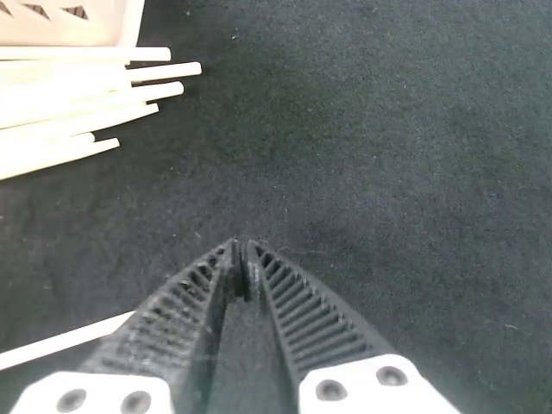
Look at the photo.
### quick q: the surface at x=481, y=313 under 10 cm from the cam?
No

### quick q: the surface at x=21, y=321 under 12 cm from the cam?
No

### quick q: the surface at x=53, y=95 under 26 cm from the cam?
Yes

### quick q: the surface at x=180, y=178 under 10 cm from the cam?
No

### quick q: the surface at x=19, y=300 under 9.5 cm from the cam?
No

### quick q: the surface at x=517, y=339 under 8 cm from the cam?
No

